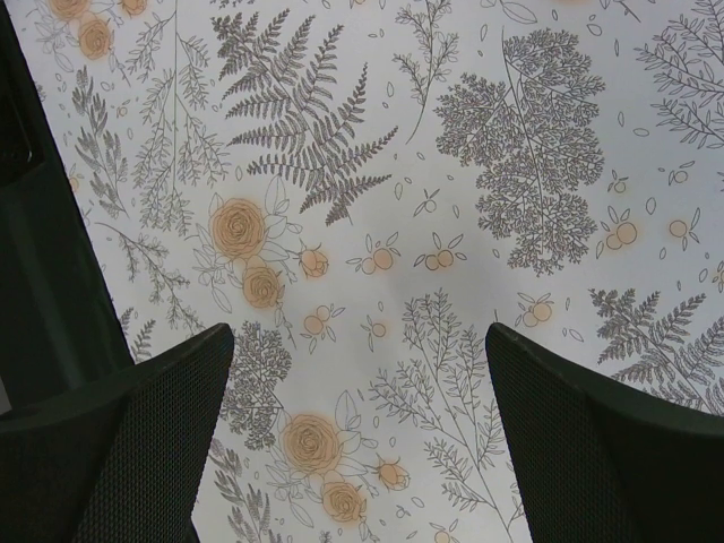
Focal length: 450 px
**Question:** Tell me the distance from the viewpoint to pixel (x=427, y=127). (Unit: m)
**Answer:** 0.256 metres

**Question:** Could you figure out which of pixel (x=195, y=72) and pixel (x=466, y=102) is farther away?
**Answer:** Pixel (x=195, y=72)

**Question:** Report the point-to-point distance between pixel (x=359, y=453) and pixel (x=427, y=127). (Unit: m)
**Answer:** 0.202 metres

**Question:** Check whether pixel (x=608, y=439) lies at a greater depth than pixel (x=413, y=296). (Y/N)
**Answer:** N

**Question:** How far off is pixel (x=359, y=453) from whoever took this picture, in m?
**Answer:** 0.277 metres

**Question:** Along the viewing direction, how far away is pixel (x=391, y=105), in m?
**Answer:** 0.260 metres

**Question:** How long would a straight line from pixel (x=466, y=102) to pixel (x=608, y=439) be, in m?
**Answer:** 0.216 metres

